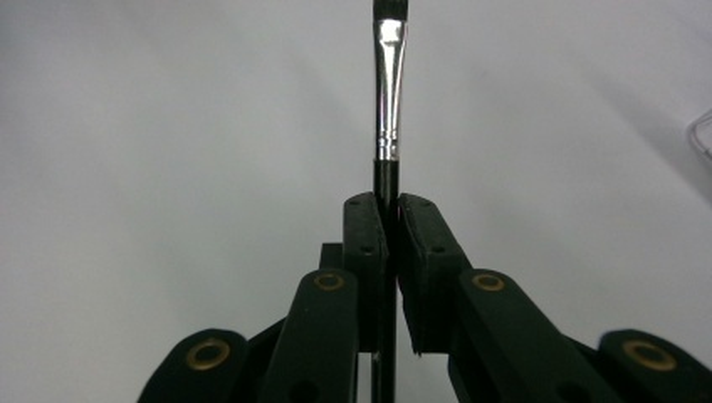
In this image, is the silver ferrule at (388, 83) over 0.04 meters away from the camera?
yep
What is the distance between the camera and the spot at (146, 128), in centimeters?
18 centimeters
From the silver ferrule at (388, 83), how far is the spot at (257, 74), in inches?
5 inches
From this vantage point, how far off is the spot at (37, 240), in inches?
7 inches
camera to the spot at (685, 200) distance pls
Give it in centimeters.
17 centimeters
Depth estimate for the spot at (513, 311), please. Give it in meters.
0.06 meters
